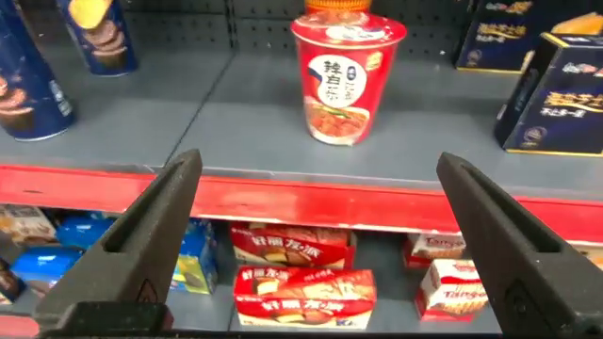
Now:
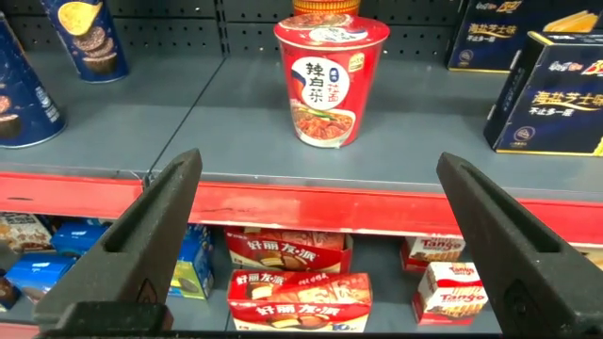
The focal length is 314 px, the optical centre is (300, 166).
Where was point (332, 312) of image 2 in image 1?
[336, 307]
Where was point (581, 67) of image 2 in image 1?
[595, 69]
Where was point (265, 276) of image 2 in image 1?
[270, 271]
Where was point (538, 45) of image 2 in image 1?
[552, 47]
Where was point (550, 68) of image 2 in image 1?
[564, 69]
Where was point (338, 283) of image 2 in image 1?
[343, 280]
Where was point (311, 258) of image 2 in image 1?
[315, 254]
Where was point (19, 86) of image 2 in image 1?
[34, 79]
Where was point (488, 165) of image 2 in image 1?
[498, 164]
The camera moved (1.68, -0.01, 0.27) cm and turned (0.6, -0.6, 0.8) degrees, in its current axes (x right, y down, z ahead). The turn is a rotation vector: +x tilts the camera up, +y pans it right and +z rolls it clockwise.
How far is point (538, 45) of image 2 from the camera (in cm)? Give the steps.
In image 1: (552, 47)
Lens distortion: small
With the camera's turn undone = (552, 47) rotated by (-0.6, 0.6, -0.8) degrees = (555, 46)
Parallax in x = 555 − 538 = 17 px
Pixels from centre = 555 − 300 = 255 px
Depth = (focal length × move right − pixels from centre × move ahead) ÷ parallax = (314 × 1.68 − 255 × 0.27) ÷ 17 = (527.52 − 68.85) ÷ 17 = 458.67 ÷ 17 = 27.0 cm
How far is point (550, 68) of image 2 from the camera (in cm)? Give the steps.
In image 1: (564, 69)
Lens distortion: small
With the camera's turn undone = (564, 69) rotated by (-0.6, 0.6, -0.8) degrees = (567, 68)
Parallax in x = 567 − 550 = 17 px
Pixels from centre = 567 − 300 = 267 px
Depth = (focal length × move right − pixels from centre × move ahead) ÷ parallax = (314 × 1.68 − 267 × 0.27) ÷ 17 = (527.52 − 72.09) ÷ 17 = 455.43 ÷ 17 = 26.8 cm
